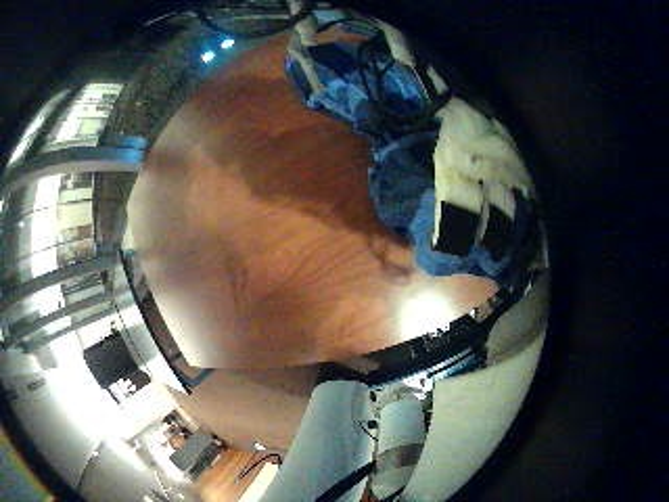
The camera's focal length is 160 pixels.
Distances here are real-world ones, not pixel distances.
point (233, 348) → point (400, 304) length - 11.5 inches
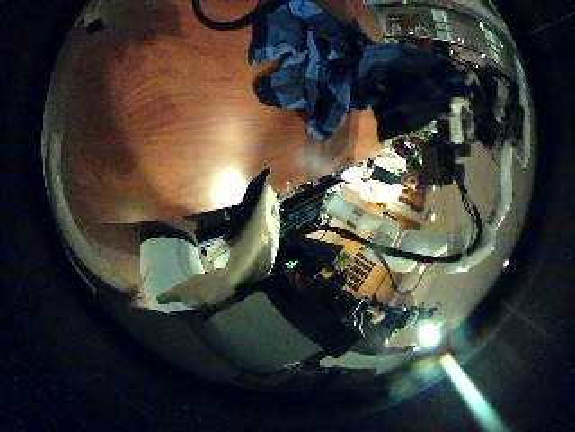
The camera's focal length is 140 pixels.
point (261, 47) → point (342, 204) length - 22.5 inches
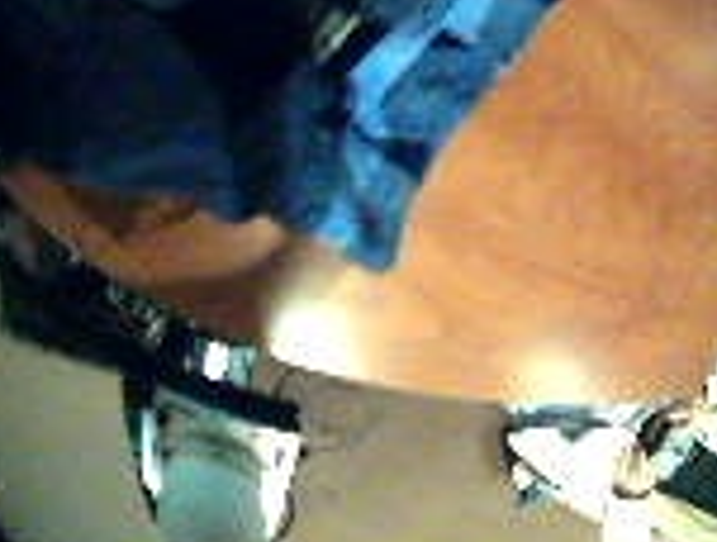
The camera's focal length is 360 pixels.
point (363, 297) → point (624, 7) length - 12.0 inches
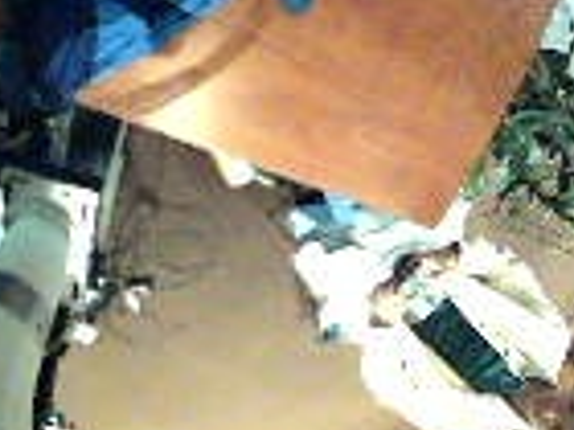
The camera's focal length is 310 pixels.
point (350, 190) → point (313, 358) length - 67.2 inches
